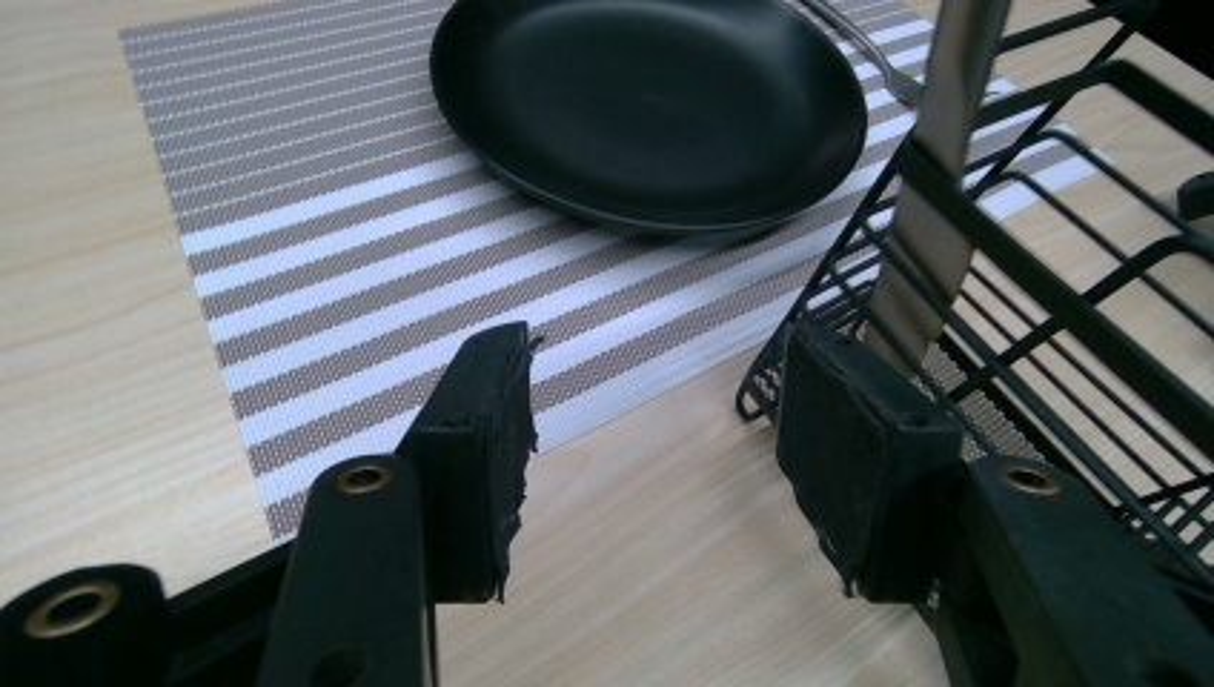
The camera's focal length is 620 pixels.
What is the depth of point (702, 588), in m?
0.20
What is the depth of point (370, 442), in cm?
21.4
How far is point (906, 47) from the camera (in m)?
0.39
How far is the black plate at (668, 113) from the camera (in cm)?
29.3
